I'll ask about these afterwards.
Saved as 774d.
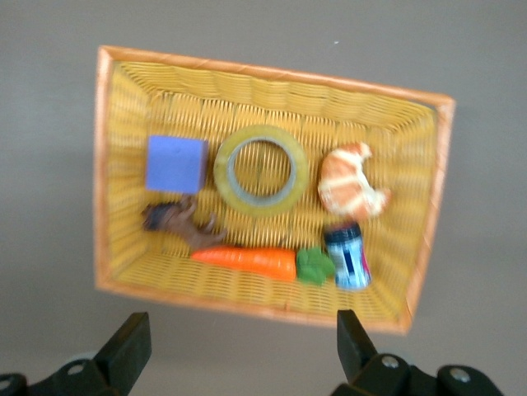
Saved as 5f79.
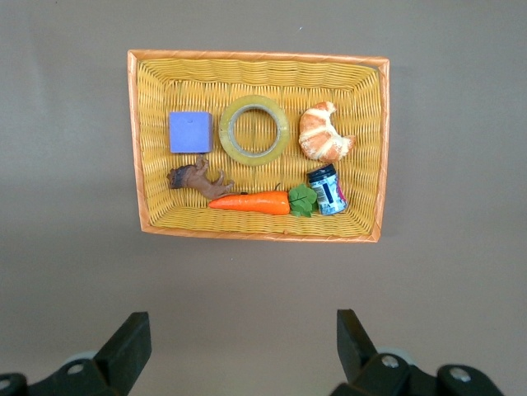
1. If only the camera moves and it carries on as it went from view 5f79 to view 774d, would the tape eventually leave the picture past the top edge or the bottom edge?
the bottom edge
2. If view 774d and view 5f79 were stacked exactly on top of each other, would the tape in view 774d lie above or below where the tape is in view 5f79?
below
